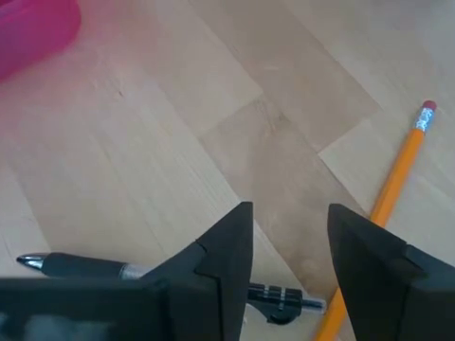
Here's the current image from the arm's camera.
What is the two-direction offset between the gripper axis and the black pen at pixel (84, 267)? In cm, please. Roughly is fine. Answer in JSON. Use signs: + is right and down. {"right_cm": -9, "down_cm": 4}
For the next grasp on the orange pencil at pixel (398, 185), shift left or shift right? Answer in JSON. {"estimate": "right"}
